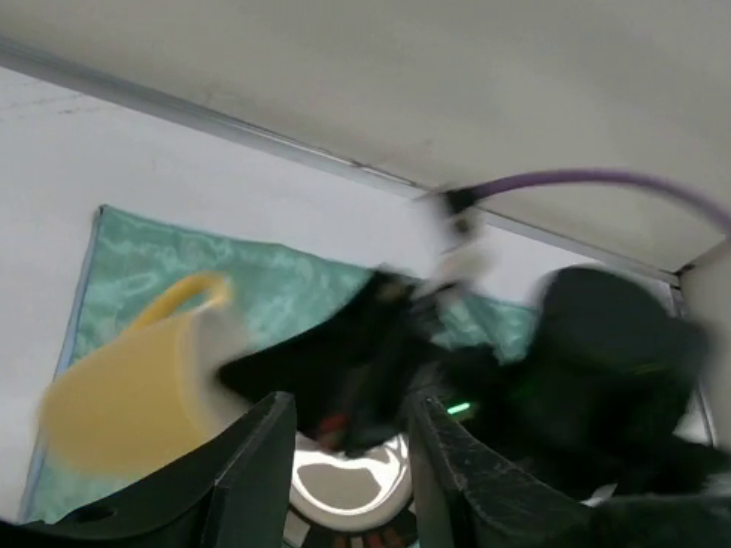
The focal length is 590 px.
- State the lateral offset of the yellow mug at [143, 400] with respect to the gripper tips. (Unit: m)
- 0.106 m left.
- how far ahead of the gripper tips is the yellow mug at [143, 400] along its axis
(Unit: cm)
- ~7.5 cm.
